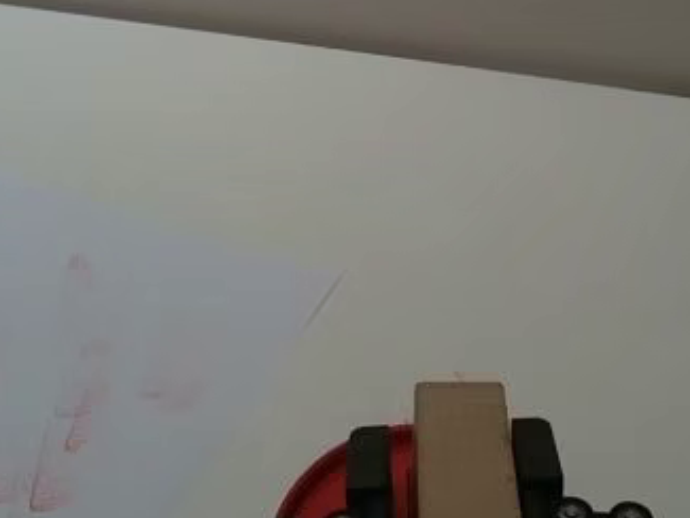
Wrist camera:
In this image, the depth of the stamp @ (466,493) is roughly 0.14 m.
The point at (589,387) lies at roughly 0.23 m from the camera.
Seen from the camera, the point at (15,264) lies at a depth of 0.26 m.
The depth of the point at (640,77) is 0.34 m.
The distance of the stamp @ (466,493) from the point at (3,136) is about 0.23 m.
